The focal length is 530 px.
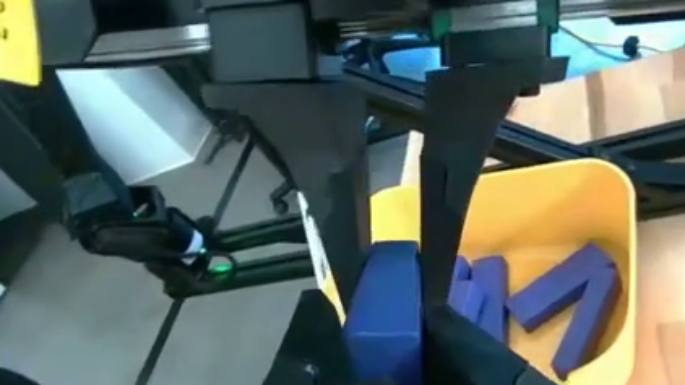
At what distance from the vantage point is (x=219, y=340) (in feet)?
6.287

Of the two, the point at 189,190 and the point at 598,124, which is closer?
the point at 598,124

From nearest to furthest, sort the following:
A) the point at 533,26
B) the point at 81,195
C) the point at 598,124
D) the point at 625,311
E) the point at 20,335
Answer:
the point at 533,26, the point at 625,311, the point at 598,124, the point at 81,195, the point at 20,335

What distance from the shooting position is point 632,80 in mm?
462

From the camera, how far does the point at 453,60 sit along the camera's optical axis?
115 millimetres

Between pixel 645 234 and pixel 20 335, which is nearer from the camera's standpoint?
pixel 645 234

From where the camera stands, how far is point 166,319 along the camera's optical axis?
7.175 ft

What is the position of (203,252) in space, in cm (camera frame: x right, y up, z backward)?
(-15.4, -6.8, -59.6)

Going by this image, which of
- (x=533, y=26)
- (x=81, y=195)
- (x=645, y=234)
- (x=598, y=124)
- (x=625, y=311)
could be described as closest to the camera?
(x=533, y=26)

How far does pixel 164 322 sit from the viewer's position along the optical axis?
7.167ft

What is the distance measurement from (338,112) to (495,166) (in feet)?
0.949

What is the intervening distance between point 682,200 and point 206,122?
10.137 feet

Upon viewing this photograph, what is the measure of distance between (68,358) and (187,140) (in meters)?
1.274

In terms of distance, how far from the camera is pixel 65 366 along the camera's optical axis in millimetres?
2371

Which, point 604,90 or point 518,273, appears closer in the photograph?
point 518,273

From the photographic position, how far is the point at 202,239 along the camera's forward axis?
59.9 cm

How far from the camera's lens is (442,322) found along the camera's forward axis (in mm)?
92

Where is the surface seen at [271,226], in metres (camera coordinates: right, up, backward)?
(-0.075, -0.038, -0.572)

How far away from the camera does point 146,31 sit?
0.132m

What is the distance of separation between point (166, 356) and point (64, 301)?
43.33 inches

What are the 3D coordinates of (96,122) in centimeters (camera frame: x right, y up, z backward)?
(-130.3, 36.5, -292.2)

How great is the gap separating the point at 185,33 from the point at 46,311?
3183 millimetres

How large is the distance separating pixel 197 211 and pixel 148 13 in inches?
103.91
